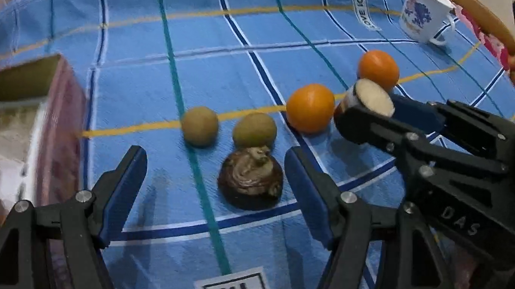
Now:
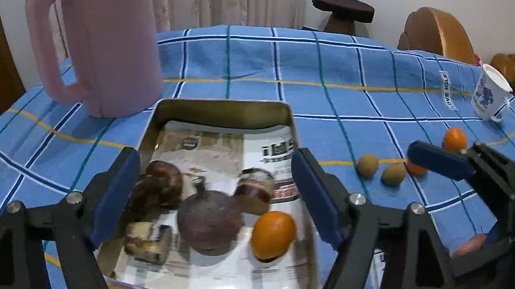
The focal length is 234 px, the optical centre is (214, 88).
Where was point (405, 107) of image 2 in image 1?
[294, 29]
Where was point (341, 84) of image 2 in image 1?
[191, 13]
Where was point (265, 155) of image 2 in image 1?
hidden
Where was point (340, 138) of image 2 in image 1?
[167, 86]
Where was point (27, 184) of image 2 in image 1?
out of view
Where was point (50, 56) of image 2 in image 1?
out of view
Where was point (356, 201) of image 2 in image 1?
on the gripper
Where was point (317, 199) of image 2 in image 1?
on the gripper
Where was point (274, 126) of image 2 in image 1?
hidden
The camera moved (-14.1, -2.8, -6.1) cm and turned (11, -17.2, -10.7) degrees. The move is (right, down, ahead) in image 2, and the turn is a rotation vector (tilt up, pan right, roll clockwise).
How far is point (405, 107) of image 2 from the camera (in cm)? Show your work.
Same point in image 1: (294, 29)
Lens distortion: too large to triangulate
Estimated depth ≈ 29.2 cm
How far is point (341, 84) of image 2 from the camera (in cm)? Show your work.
Same point in image 1: (191, 13)
Lens distortion: too large to triangulate
Estimated depth ≈ 34.9 cm
